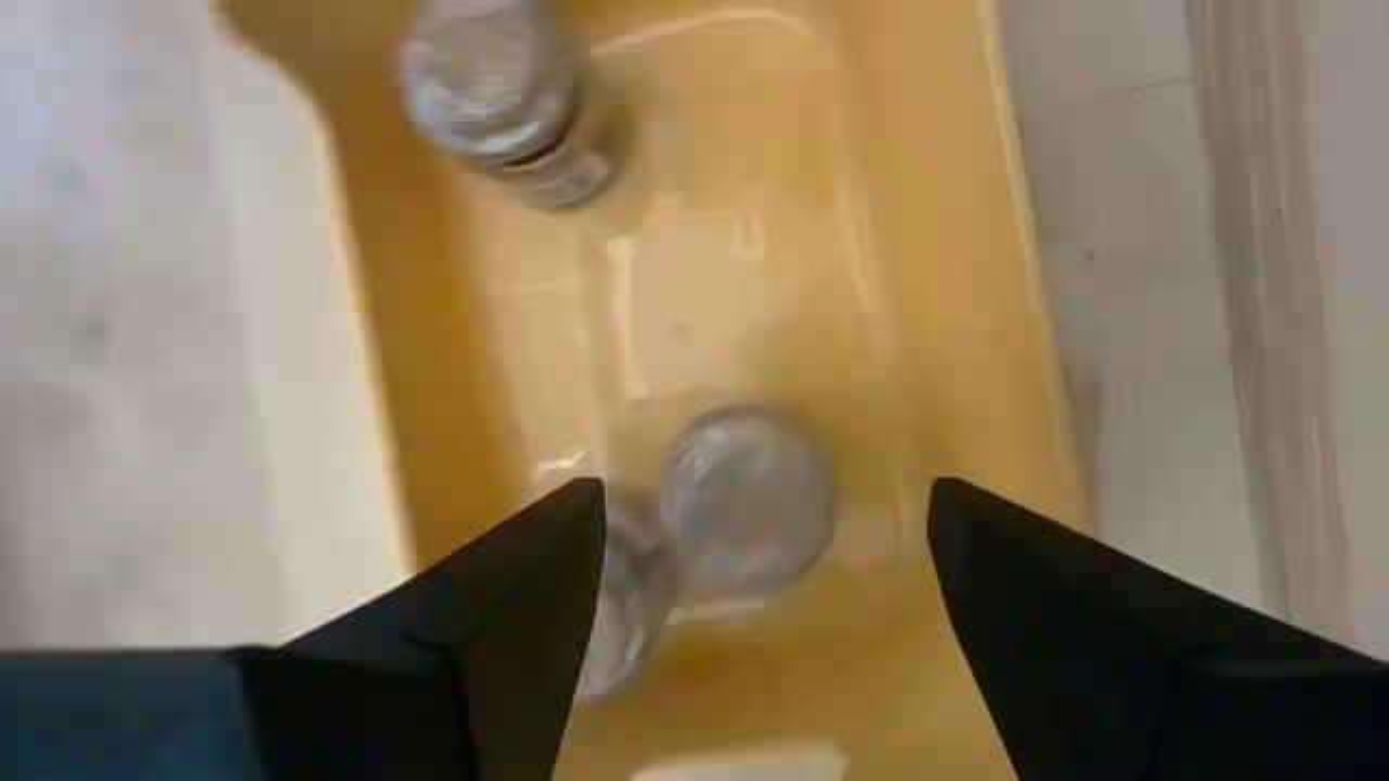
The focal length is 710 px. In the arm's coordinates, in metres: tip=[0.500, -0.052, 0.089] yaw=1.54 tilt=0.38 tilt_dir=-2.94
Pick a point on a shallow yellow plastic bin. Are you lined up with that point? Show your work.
Shallow yellow plastic bin: pixel (934, 259)
Where the gripper would land: (766, 487)
Gap right in the image ≈ 0.041 m
Gap up in the image ≈ 0.053 m
Image right, in the arm's axes = (cos(yaw), sin(yaw)) = (cos(1.54), sin(1.54)) = (0.031, 1.000)
Image up, in the arm's axes = (-sin(yaw), cos(yaw)) = (-1.000, 0.031)
Move = gap right × image right + gap up × image up = 0.041 × (0.031, 1.000) + 0.053 × (-1.000, 0.031) = (-0.052, 0.043) m
Target = tip + move = (0.500, -0.052) + (-0.052, 0.043) = (0.448, -0.009) m
Distance to move = √((-0.052)² + 0.043²) = 0.067 m
Lined up (within 0.02 m)? 0.067 ≥ 0.02, so no
